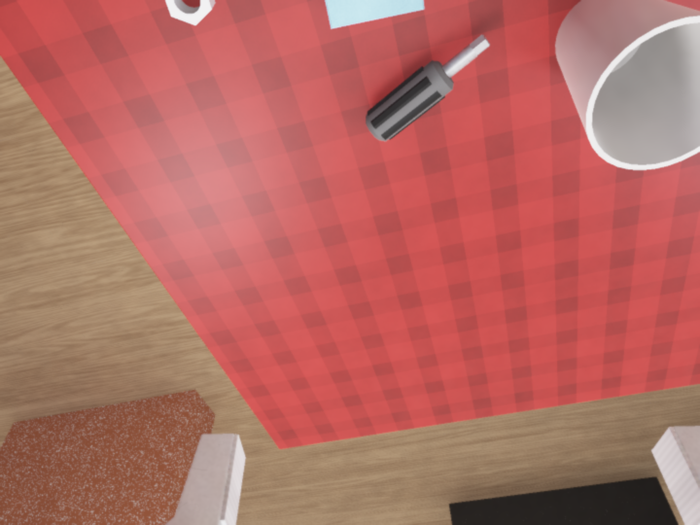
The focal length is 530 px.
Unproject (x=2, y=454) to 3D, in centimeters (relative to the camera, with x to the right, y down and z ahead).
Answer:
(-119.0, 65.8, 182.1)

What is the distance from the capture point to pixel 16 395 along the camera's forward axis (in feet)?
5.96

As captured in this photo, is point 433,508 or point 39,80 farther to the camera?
point 433,508

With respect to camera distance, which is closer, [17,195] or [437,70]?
[437,70]

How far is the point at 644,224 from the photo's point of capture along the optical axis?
0.46 meters

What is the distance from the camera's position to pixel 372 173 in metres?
0.42

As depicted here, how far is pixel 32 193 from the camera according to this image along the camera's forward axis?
127.4cm

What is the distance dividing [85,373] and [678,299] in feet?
5.70

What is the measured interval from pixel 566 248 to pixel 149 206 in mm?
361

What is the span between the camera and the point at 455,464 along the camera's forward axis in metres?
2.17

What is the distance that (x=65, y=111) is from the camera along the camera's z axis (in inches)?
15.03

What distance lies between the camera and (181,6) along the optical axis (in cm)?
32.9

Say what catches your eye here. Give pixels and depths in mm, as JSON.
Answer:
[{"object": "screwdriver", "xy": [419, 93], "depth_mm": 351}, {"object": "cup", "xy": [642, 86], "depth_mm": 342}]

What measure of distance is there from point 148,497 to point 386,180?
4.857 feet

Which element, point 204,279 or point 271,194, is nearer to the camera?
point 271,194

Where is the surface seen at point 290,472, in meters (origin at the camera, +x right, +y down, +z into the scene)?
(-0.247, 0.871, 2.200)

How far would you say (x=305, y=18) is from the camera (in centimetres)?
34.2

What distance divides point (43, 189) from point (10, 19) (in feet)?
3.47
